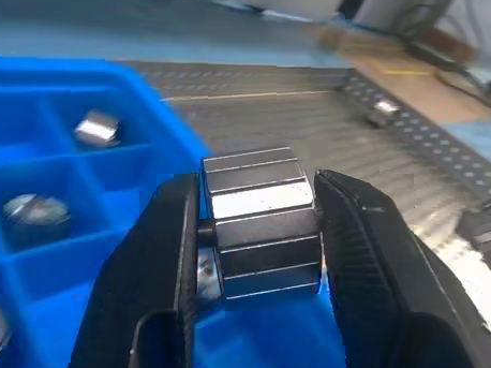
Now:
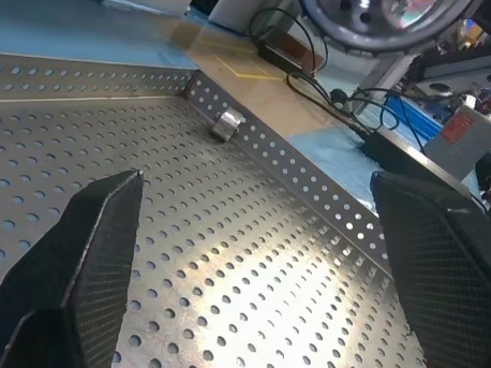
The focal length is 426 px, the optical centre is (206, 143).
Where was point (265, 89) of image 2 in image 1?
[413, 83]
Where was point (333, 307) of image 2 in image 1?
hidden
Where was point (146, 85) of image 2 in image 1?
[307, 82]
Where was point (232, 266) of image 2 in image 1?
hidden
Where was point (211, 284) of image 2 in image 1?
hidden
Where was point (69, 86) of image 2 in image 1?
[255, 85]
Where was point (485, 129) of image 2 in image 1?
out of view
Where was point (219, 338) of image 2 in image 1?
hidden
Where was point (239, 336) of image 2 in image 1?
hidden
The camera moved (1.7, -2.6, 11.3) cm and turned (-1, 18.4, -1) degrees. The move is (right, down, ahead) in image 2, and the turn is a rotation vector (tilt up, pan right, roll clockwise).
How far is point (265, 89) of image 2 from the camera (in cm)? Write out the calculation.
Same point in image 1: (413, 83)
Lens distortion: small
Corrected for the turn = (413, 83) rotated by (1, -18.4, 1) degrees = (263, 83)
Parallax in y = 83 - 89 = -6 px, too small to triangulate
Estimated depth ~ 76.2 cm
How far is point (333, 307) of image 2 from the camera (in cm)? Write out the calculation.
Same point in image 1: hidden, so can't triangulate
Estimated depth ~ 32.1 cm
